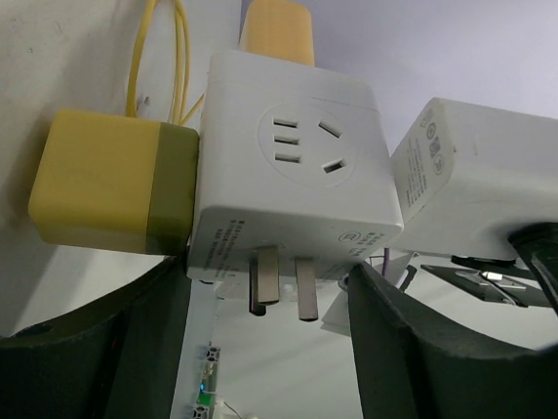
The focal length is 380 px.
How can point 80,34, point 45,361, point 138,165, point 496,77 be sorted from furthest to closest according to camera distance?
point 496,77, point 80,34, point 138,165, point 45,361

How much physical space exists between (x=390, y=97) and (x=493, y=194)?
590 mm

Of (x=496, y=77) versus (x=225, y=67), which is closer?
(x=225, y=67)

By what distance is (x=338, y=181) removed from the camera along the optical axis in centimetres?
10.4

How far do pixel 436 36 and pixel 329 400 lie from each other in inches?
64.47

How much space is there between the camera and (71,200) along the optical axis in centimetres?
9.8

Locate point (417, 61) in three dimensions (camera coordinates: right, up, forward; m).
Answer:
(0.220, 0.236, 0.606)

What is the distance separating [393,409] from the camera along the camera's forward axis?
8.3 centimetres

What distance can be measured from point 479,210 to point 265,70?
0.076 m

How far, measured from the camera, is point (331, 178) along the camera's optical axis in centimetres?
10.3

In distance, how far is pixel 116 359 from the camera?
0.264 feet

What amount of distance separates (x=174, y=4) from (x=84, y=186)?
161 mm

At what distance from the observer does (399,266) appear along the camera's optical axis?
28.52 inches

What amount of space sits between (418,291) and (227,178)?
116.8cm

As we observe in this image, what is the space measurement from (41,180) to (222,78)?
0.055m

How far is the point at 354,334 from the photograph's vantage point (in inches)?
5.06

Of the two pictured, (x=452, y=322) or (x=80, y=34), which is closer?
(x=452, y=322)

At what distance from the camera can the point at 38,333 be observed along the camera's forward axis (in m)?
0.073

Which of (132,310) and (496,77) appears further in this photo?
(496,77)

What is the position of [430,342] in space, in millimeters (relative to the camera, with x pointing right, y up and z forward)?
(28, -24, 68)

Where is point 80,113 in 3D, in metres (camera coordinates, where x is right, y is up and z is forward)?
(-0.056, 0.027, 0.109)

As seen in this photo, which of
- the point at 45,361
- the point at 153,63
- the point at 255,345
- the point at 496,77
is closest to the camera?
the point at 45,361

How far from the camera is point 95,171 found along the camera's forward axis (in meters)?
0.102
